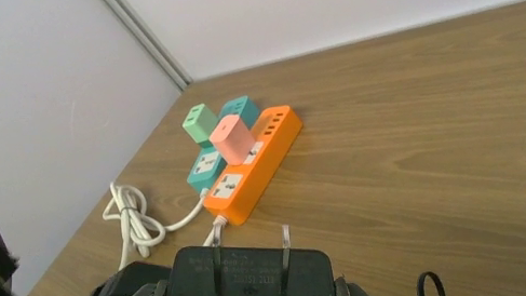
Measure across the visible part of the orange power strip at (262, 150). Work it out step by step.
Physical size ~ 15.6 cm
Edge pixels: (221, 215), (290, 107)
Apparent size = sqrt((290 - 221)**2 + (215 - 107)**2) = 128 px
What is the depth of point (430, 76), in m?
0.453
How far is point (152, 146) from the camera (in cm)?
77.6
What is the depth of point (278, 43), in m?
0.711
